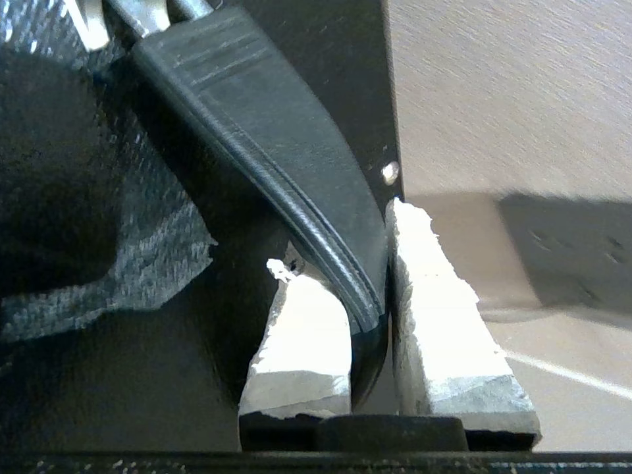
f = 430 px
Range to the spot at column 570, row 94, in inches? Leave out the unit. 7.8
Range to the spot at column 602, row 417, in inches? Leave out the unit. 17.7
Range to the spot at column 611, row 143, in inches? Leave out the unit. 8.2
